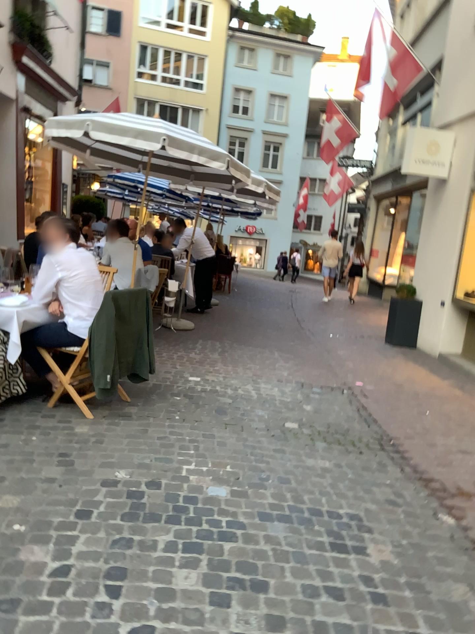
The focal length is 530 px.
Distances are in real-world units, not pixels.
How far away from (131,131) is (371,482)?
3170 millimetres

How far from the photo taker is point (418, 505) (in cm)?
301

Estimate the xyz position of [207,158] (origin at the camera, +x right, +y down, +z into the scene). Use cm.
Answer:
(-25, -129, 451)

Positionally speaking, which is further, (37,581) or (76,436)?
(76,436)

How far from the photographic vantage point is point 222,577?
2.10m

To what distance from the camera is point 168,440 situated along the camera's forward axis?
333 cm

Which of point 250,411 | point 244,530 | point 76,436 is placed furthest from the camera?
point 250,411

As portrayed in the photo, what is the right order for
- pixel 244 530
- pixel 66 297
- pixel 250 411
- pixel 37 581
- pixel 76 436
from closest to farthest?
pixel 37 581
pixel 244 530
pixel 76 436
pixel 66 297
pixel 250 411

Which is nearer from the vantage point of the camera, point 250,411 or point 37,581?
point 37,581

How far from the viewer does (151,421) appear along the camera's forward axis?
362cm

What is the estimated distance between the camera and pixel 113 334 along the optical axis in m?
3.68

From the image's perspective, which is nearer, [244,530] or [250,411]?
[244,530]

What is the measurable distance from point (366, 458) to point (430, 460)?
1.56 ft

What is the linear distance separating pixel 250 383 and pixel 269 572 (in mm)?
2708

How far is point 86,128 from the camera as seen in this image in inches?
172

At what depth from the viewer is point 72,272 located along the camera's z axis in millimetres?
3729

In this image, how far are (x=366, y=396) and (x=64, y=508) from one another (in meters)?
3.24

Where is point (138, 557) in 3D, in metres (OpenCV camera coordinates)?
(-0.40, 1.00, 2.15)

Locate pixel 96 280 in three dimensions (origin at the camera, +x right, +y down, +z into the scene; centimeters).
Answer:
(-102, -22, 386)

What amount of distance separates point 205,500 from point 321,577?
711 millimetres

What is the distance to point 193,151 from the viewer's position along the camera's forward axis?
14.5 feet

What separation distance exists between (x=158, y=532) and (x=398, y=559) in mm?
1099

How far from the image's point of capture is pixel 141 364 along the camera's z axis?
13.2 feet
